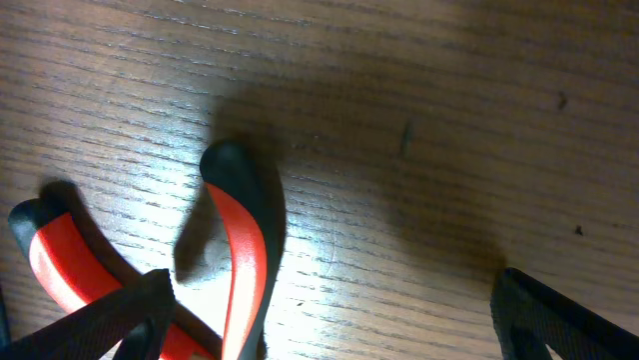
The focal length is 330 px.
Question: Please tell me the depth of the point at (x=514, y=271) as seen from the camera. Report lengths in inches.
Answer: About 3.6 in.

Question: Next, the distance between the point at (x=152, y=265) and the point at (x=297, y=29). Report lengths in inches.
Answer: About 3.3 in.

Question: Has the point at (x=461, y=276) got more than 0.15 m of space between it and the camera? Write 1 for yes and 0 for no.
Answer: 0

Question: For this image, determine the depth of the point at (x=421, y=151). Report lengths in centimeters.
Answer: About 8.5 cm.

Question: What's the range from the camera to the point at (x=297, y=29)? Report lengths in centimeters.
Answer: About 7.8 cm.

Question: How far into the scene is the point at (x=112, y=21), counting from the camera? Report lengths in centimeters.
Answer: About 8.0 cm.

